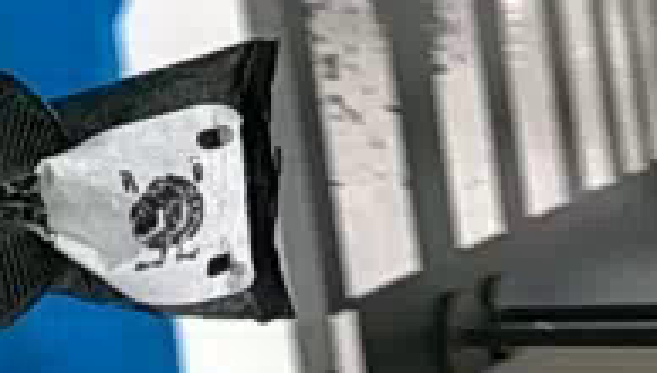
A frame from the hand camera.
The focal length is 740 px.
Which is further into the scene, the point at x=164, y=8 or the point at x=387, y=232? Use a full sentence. Between the point at x=164, y=8 and the point at x=387, y=232, the greater distance from the camera belongs to the point at x=387, y=232.
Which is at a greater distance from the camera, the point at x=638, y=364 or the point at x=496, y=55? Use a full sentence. In terms of distance to the camera, between the point at x=638, y=364 and the point at x=496, y=55 the larger belongs to the point at x=496, y=55.
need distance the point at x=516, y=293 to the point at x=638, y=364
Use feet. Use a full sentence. A straight line from the point at x=516, y=293 to the point at x=638, y=364 would be 2.0 ft long.
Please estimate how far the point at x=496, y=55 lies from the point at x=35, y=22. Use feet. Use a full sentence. The direct distance between the point at x=496, y=55 and the point at x=35, y=22 works out to 9.4 ft.
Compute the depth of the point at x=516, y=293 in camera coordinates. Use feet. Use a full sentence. Seen from the camera, the point at x=516, y=293 lies at a depth of 9.8 ft.
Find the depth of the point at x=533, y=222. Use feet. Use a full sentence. The camera sees the point at x=533, y=222 at a depth of 10.5 ft.
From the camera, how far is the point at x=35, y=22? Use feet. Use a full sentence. Seen from the camera, the point at x=35, y=22 lies at a depth of 1.1 ft.
